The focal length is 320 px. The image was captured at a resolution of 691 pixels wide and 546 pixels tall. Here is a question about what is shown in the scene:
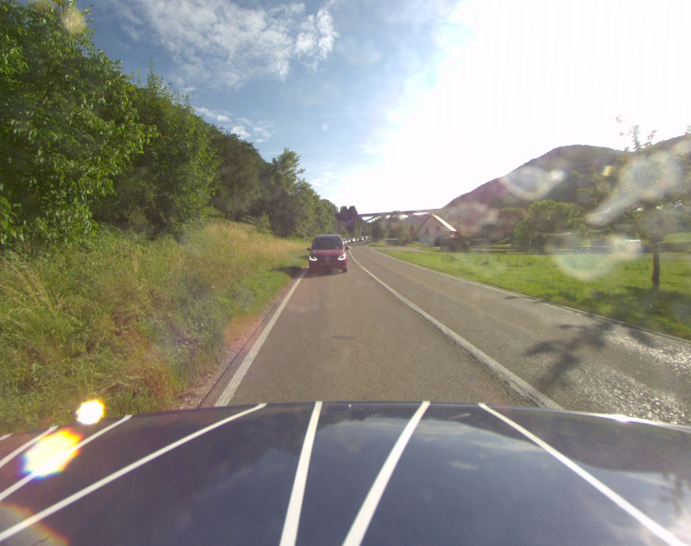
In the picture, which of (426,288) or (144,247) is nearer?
(426,288)

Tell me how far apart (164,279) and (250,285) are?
2697 millimetres

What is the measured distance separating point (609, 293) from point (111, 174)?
15.7 meters

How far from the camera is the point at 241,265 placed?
43.5 feet

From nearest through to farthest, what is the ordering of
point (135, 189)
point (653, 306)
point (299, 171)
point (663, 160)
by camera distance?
point (653, 306), point (135, 189), point (663, 160), point (299, 171)

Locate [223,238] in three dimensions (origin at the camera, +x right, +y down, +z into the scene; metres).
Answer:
(-8.34, -2.35, 20.70)

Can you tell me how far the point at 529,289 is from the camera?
11.4m

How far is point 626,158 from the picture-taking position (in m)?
13.2

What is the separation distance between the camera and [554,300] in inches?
336

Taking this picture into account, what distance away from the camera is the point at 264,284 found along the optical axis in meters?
10.6

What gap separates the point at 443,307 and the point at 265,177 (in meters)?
40.8

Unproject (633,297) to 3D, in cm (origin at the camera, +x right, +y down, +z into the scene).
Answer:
(828, 66, 1011)

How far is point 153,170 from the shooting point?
12466 mm

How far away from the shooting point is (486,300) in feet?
27.7

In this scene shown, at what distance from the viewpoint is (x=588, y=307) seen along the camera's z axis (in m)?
8.02

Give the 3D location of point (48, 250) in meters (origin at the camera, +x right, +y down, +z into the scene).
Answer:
(-6.71, -0.49, 6.59)

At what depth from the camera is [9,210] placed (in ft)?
18.6

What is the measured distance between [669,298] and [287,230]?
41.1 meters

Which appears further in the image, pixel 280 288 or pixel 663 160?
pixel 663 160

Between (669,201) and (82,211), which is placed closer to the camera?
(82,211)

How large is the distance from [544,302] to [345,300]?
4.82 meters

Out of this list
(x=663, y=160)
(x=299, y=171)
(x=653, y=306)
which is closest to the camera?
(x=653, y=306)

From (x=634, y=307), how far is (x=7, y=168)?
14748 mm
